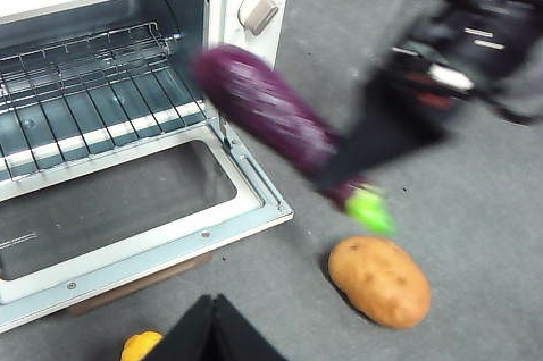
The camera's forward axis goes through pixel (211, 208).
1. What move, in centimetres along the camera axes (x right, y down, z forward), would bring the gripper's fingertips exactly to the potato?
[13.8, 2.7, 30.6]
